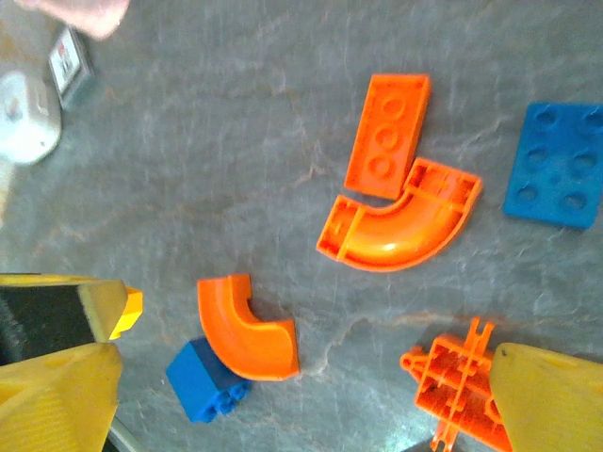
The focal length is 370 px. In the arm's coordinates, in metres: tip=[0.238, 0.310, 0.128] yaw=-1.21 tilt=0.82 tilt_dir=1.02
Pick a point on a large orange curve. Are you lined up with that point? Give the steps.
Large orange curve: pixel (400, 224)
Where the gripper would land if it went straight down: (429, 322)
Offset right in the picture ~ -0.007 m
Offset up in the picture ~ 0.049 m
Picture right, in the arm's axes = (cos(yaw), sin(yaw)) = (cos(-1.21), sin(-1.21)) = (0.353, -0.936)
Picture up, in the arm's axes = (-sin(yaw), cos(yaw)) = (0.936, 0.353)
Move = offset right * picture right + offset up * picture up = -0.007 * (0.353, -0.936) + 0.049 * (0.936, 0.353) = (0.043, 0.024) m
New position = tip + move = (0.238, 0.310) + (0.043, 0.024) = (0.281, 0.334) m
Length of the move = sqrt(0.043**2 + 0.024**2) = 0.049 m
Lined up (within 0.02 m)? 0.049 >= 0.02, so no
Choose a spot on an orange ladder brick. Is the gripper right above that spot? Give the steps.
Orange ladder brick: pixel (462, 381)
Where the gripper would land if it went straight down: (429, 322)
Offset right in the picture ~ 0.018 m
Offset up in the picture ~ -0.022 m
Picture right, in the arm's axes = (cos(yaw), sin(yaw)) = (cos(-1.21), sin(-1.21)) = (0.353, -0.936)
Picture up, in the arm's axes = (-sin(yaw), cos(yaw)) = (0.936, 0.353)
Move = offset right * picture right + offset up * picture up = 0.018 * (0.353, -0.936) + (-0.022) * (0.936, 0.353) = (-0.014, -0.025) m
New position = tip + move = (0.238, 0.310) + (-0.014, -0.025) = (0.224, 0.285) m
Length of the move = sqrt((-0.014)**2 + (-0.025)**2) = 0.029 m
Lined up (within 0.02 m)? 0.029 >= 0.02, so no
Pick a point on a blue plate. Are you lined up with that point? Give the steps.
Blue plate: pixel (556, 164)
Where the gripper would land if it went straight down: (429, 322)
Offset right in the picture ~ 0.060 m
Offset up in the picture ~ 0.066 m
Picture right, in the arm's axes = (cos(yaw), sin(yaw)) = (cos(-1.21), sin(-1.21)) = (0.353, -0.936)
Picture up, in the arm's axes = (-sin(yaw), cos(yaw)) = (0.936, 0.353)
Move = offset right * picture right + offset up * picture up = 0.060 * (0.353, -0.936) + 0.066 * (0.936, 0.353) = (0.083, -0.033) m
New position = tip + move = (0.238, 0.310) + (0.083, -0.033) = (0.321, 0.277) m
Length of the move = sqrt(0.083**2 + (-0.033)**2) = 0.089 m
Lined up (within 0.02 m)? 0.089 >= 0.02, so no
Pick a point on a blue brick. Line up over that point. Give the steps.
Blue brick: pixel (205, 378)
Where the gripper would land if it went straight down: (429, 322)
Offset right in the picture ~ -0.126 m
Offset up in the picture ~ -0.037 m
Picture right, in the arm's axes = (cos(yaw), sin(yaw)) = (cos(-1.21), sin(-1.21)) = (0.353, -0.936)
Picture up, in the arm's axes = (-sin(yaw), cos(yaw)) = (0.936, 0.353)
Move = offset right * picture right + offset up * picture up = -0.126 * (0.353, -0.936) + (-0.037) * (0.936, 0.353) = (-0.079, 0.105) m
New position = tip + move = (0.238, 0.310) + (-0.079, 0.105) = (0.159, 0.415) m
Length of the move = sqrt((-0.079)**2 + 0.105**2) = 0.131 m
Already lined up (within 0.02 m)? 0.131 >= 0.02, so no
